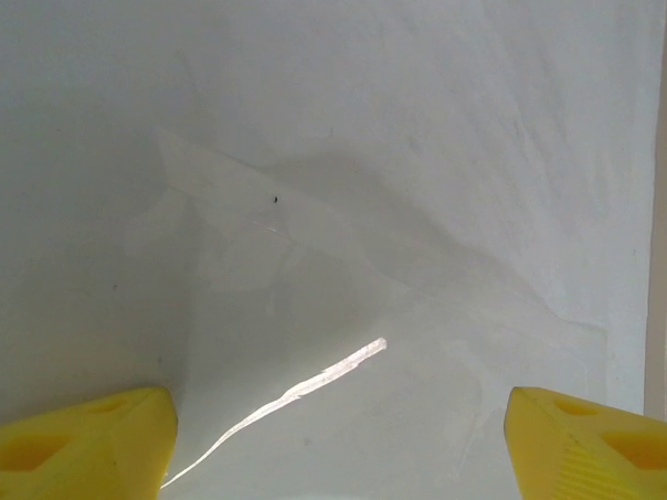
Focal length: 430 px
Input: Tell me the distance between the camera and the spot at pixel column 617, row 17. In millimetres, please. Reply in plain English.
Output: Looking through the camera, the spot at pixel column 617, row 17 is about 134 millimetres away.
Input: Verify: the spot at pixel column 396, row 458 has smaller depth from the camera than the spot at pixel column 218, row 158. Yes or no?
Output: no
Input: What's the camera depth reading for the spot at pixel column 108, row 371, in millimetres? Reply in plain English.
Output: In camera coordinates, the spot at pixel column 108, row 371 has a depth of 86 millimetres.
